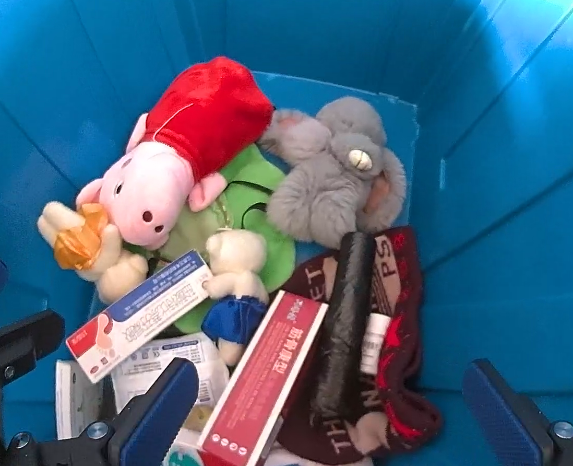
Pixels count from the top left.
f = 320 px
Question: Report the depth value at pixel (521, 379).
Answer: About 108 millimeters.

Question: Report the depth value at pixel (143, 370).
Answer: About 213 millimeters.

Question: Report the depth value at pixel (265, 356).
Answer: About 214 millimeters.

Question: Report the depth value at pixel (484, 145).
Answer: About 193 millimeters.

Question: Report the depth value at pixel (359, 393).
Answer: About 213 millimeters.

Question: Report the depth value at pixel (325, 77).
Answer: About 364 millimeters.

